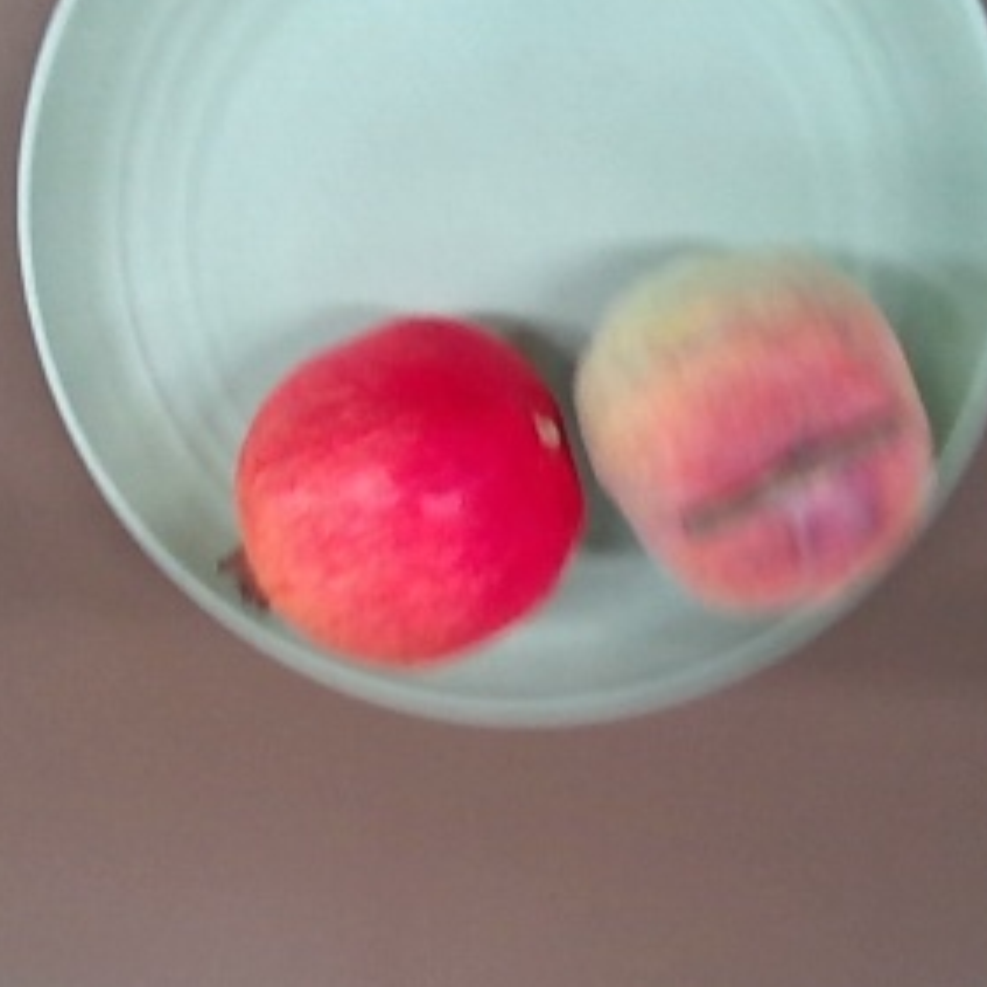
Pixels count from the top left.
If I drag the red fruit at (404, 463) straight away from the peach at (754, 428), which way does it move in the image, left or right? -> left
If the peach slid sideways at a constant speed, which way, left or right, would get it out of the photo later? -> left
